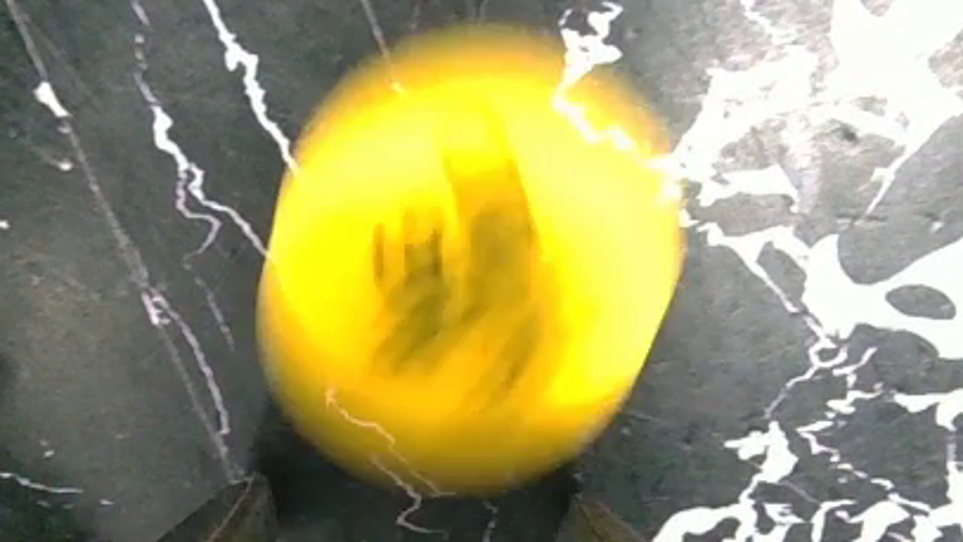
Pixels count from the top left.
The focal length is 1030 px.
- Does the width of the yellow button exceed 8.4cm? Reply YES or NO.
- NO
